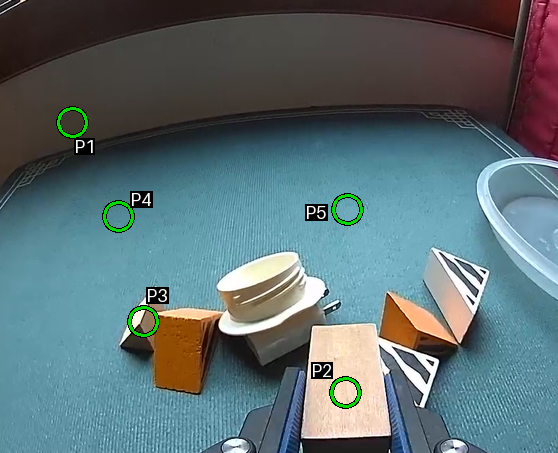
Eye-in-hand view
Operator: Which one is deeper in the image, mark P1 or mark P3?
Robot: Mark P1
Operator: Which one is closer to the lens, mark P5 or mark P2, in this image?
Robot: Mark P2
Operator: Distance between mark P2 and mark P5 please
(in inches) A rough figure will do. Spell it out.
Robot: Nine inches
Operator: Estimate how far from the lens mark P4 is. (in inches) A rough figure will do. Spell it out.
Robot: Thirteen inches
